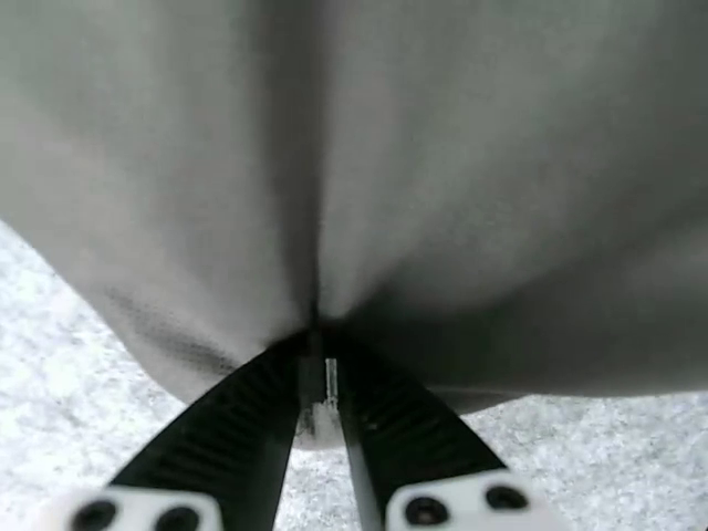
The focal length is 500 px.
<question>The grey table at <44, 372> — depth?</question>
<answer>Roughly 0.133 meters from the viewpoint.</answer>
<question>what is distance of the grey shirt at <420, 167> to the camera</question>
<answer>0.101 meters, roughly.</answer>
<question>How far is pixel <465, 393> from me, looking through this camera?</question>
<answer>Roughly 0.129 meters from the viewpoint.</answer>
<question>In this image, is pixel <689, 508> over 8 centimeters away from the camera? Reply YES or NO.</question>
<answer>YES</answer>
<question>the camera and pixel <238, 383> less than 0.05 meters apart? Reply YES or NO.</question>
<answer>NO</answer>
